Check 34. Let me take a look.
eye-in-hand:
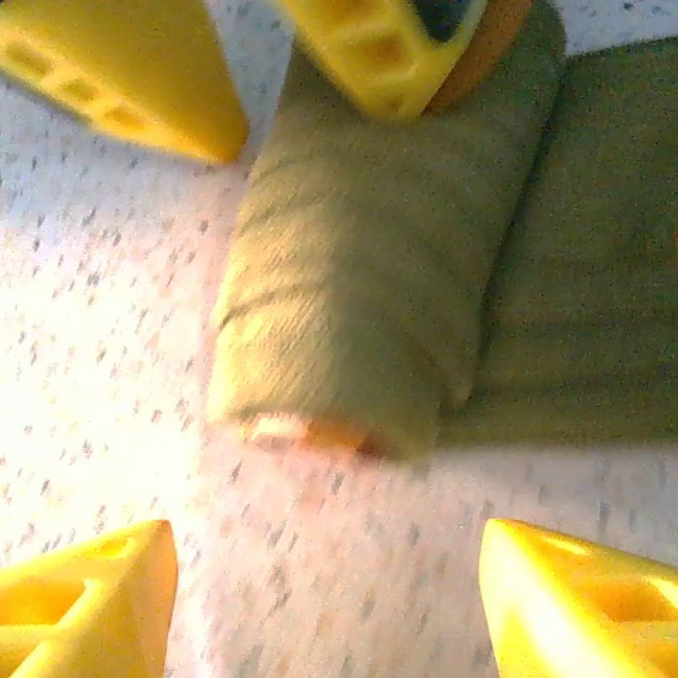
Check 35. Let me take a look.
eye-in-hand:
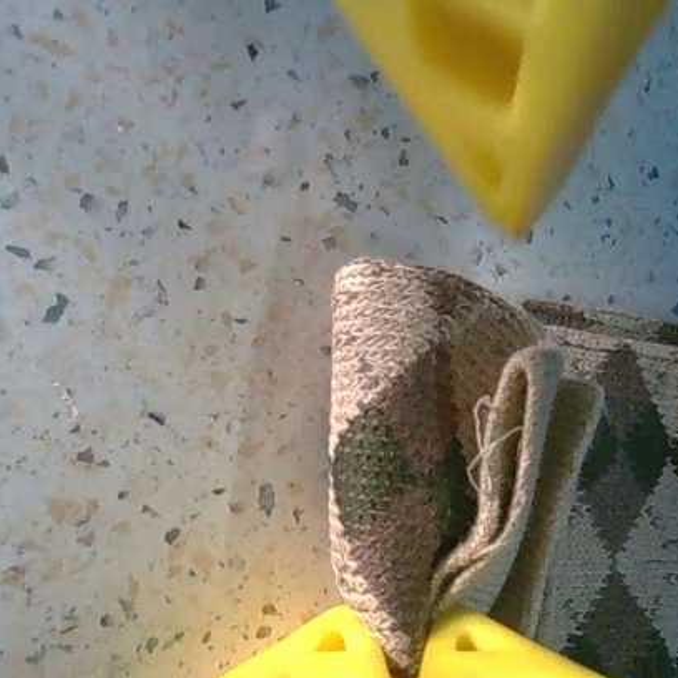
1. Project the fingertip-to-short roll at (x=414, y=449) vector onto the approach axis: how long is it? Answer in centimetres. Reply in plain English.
Something like 0.7 cm.
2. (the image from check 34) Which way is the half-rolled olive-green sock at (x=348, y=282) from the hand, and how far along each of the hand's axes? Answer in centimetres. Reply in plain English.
Go 0.3 cm right, 4.1 cm up and 1.7 cm forward.
